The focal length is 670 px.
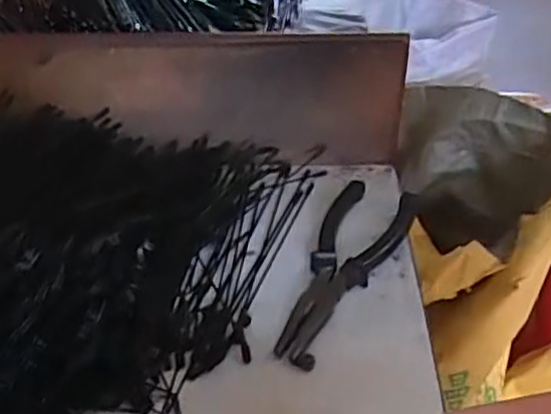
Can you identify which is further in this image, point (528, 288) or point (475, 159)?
point (475, 159)

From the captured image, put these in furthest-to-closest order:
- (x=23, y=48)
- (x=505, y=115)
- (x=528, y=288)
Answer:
1. (x=505, y=115)
2. (x=528, y=288)
3. (x=23, y=48)

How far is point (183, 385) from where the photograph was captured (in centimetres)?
40.3

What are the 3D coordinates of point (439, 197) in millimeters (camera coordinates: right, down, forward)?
(205, -12, 841)

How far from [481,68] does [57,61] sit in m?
1.408

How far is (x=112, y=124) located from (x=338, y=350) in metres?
0.297

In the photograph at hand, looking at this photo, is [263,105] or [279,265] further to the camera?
[263,105]

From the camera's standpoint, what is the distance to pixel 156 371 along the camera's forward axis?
0.402 metres

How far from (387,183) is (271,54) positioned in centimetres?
14.9

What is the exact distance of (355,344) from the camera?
1.391ft

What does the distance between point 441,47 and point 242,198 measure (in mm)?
1228

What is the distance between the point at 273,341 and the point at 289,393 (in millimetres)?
39

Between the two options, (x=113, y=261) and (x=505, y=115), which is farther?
(x=505, y=115)

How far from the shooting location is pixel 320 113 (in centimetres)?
56.2

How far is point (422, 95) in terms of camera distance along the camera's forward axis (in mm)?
795

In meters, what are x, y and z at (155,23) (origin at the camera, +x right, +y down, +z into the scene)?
(-0.146, -0.222, 0.809)

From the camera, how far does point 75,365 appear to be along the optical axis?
36.6cm

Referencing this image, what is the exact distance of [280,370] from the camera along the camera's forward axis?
16.23 inches

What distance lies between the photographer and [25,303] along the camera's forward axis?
1.251 feet

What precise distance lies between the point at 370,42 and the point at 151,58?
181 millimetres

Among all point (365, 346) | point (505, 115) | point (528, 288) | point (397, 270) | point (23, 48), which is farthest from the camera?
point (505, 115)

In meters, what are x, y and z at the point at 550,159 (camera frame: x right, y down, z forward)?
(0.301, -0.052, 0.736)

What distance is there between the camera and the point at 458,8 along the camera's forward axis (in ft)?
5.666
